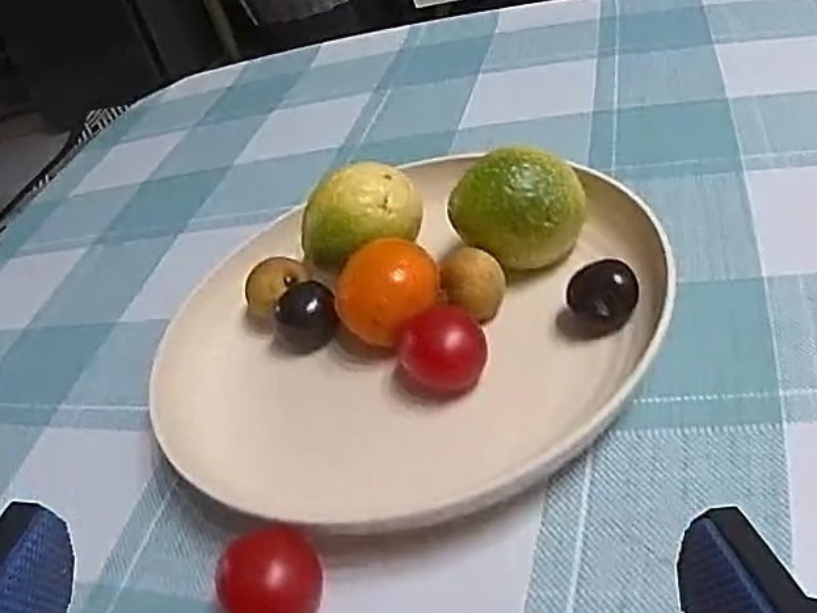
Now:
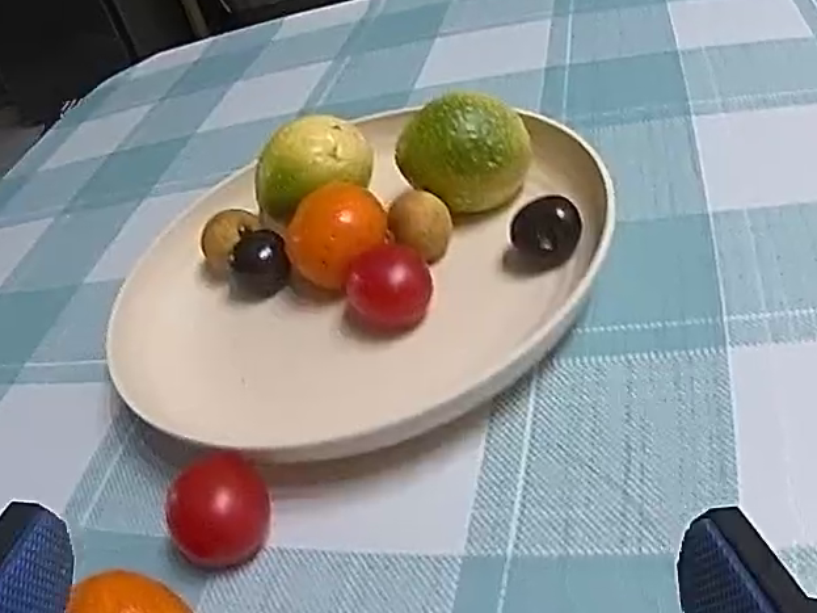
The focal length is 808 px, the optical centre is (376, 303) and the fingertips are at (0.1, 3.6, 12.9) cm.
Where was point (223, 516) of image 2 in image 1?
[275, 589]
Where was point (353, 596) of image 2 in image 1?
out of view
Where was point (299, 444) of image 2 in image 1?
[352, 518]
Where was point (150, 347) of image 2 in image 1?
[194, 401]
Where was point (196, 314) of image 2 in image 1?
[240, 367]
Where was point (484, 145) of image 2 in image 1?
[541, 204]
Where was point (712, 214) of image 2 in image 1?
[767, 279]
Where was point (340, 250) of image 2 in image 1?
[393, 310]
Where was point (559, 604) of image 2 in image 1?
out of view
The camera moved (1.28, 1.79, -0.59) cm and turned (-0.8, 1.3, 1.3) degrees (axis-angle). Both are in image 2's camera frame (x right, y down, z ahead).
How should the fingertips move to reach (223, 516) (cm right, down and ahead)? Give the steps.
In image 1: (275, 589)
Lens distortion: too large to triangulate
Depth by eye ≈ 22.6 cm
Right of the camera ≈ -4.4 cm
Down from the camera ≈ 6.2 cm
Offset = (right, down, depth) − fingertips = (-4.4, 6.2, 22.6) − (0.1, 3.6, 12.9) = (-4.5, 2.6, 9.7) cm
If I closed now, would that point be between the fingertips? no
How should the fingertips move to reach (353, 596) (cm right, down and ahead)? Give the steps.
In image 1: out of view, so can't triangulate
Depth by eye ≈ 21.7 cm
Right of the camera ≈ -0.6 cm
Down from the camera ≈ 8.2 cm
Offset = (right, down, depth) − fingertips = (-0.6, 8.2, 21.7) − (0.1, 3.6, 12.9) = (-0.7, 4.6, 8.8) cm
If I closed now, would that point be between the fingertips? no
